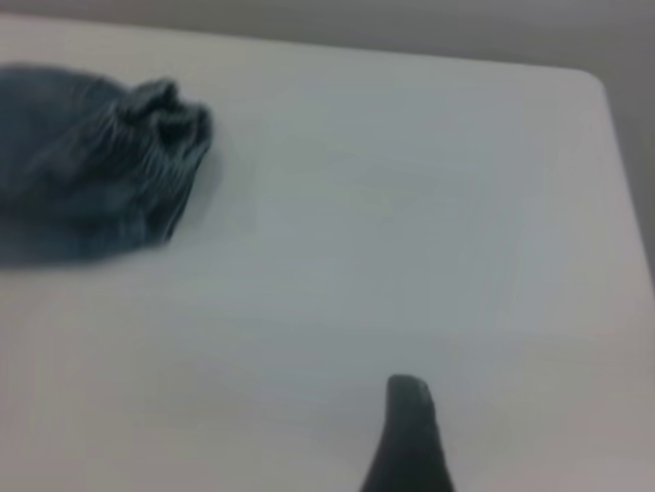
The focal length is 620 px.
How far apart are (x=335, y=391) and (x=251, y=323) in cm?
9.0

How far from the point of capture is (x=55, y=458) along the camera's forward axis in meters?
0.437

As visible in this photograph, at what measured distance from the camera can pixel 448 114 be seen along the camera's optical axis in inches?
26.91

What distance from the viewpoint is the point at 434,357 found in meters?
0.496

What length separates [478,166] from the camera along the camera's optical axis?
634mm

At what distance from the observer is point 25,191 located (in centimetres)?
51.7

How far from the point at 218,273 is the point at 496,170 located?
0.979 feet

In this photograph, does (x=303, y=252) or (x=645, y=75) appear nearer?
(x=303, y=252)

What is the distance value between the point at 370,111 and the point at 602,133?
24.7 cm

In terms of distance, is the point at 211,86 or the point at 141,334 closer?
the point at 141,334

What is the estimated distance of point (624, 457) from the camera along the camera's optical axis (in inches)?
17.75

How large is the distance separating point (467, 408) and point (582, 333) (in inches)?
4.90

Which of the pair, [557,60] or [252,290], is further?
[557,60]

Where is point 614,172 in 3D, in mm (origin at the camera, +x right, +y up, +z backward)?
(294, 80, -634)

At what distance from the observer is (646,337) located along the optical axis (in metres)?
0.514

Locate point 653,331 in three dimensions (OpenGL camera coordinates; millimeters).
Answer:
(272, -66, -518)

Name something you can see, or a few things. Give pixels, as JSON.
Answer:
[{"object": "waistband", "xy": [164, 128]}]

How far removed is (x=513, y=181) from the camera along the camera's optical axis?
2.040 ft
